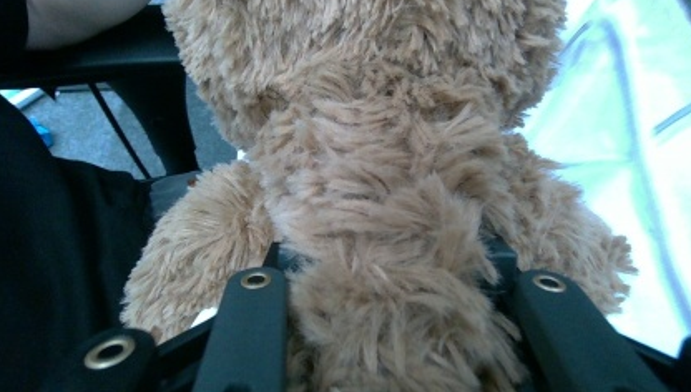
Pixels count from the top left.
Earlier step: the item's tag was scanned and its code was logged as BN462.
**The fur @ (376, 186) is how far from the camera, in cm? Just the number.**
7.9

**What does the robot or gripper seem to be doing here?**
Gripping a plush toy

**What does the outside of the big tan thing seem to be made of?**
It seems to be made of soft, shaggy plush fabric.

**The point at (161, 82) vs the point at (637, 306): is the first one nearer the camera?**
no

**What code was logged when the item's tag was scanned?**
The logged code was BN462.

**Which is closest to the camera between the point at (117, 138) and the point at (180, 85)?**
point at (180, 85)

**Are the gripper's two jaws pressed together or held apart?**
The two jaws are held apart, with something between them.

